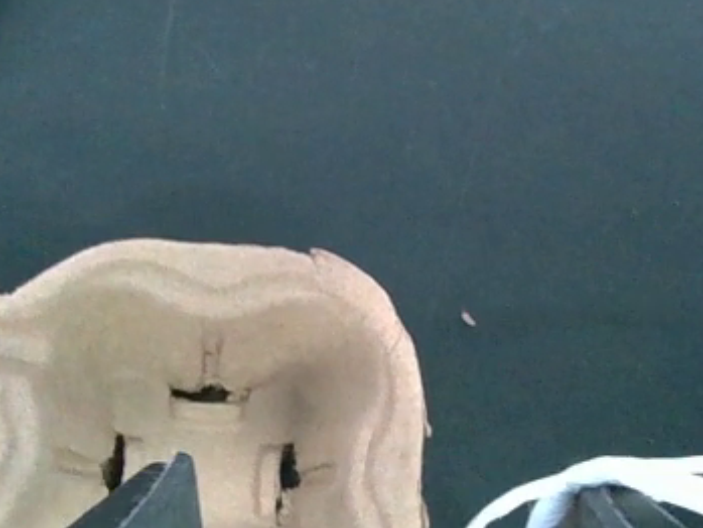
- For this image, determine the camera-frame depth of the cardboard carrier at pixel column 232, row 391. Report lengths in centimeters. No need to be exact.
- about 22 cm
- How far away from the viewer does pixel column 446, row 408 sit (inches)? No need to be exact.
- about 10 in
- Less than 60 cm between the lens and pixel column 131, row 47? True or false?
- true
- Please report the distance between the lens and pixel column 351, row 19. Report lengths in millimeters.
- about 302 mm
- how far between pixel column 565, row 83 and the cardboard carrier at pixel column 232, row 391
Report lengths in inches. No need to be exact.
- about 7 in
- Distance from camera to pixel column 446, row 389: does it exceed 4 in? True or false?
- true
